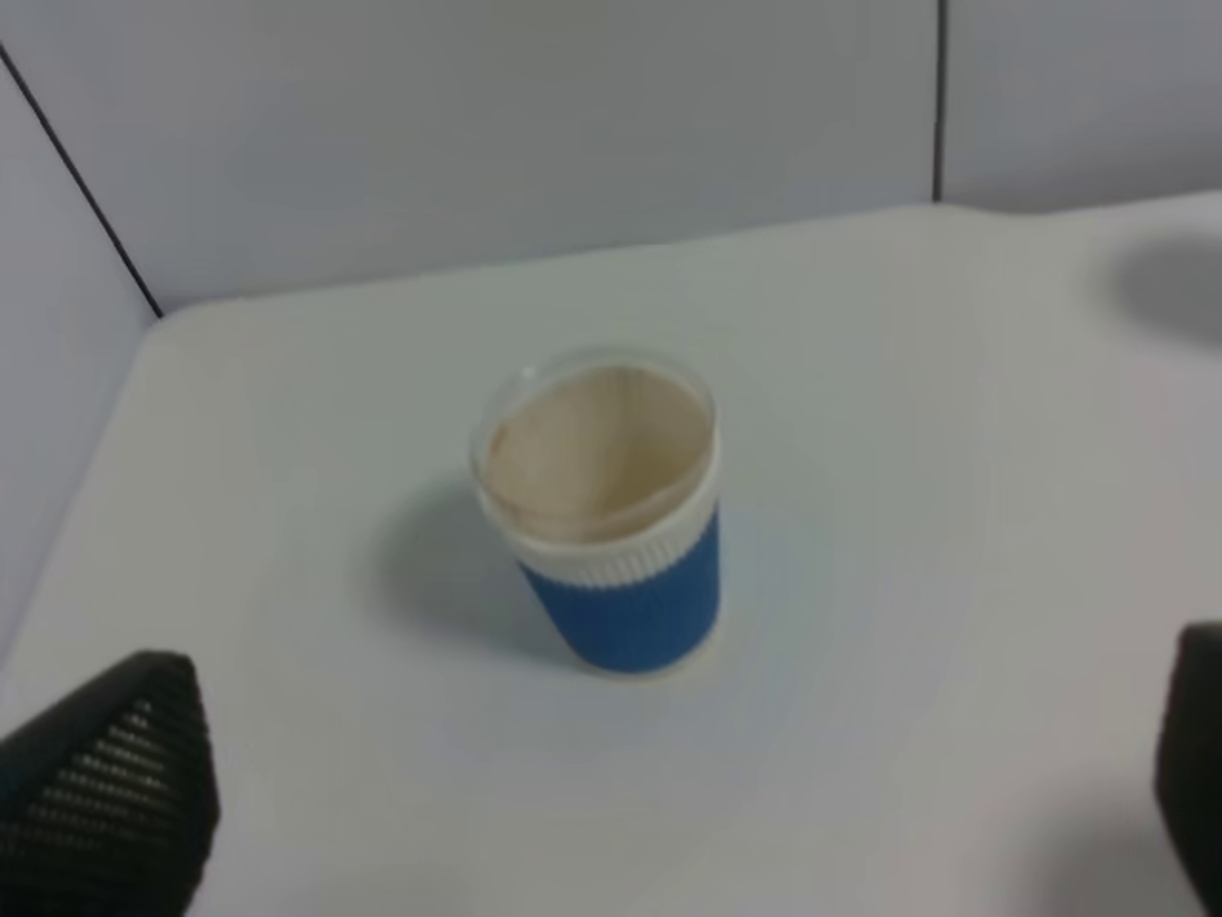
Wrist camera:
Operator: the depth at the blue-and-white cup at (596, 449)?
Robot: 34.3 centimetres
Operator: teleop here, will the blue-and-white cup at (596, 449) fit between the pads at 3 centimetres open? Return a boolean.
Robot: false
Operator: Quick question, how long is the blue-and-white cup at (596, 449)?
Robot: 10.0 centimetres
